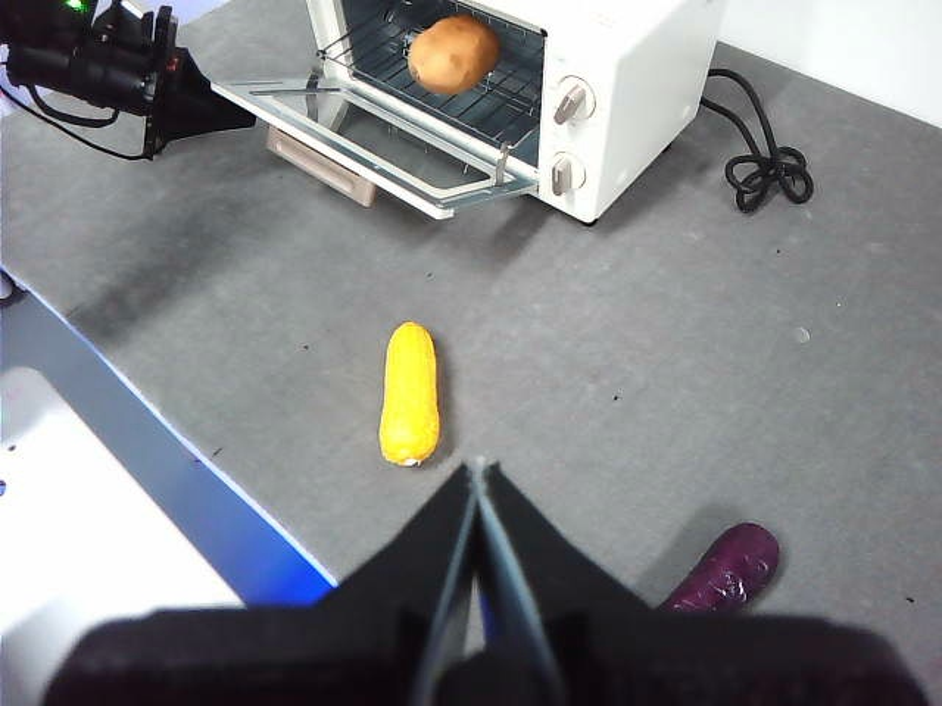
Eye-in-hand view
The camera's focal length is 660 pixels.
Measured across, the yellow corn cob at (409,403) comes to 41 mm.
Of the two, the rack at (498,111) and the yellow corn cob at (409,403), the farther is the rack.
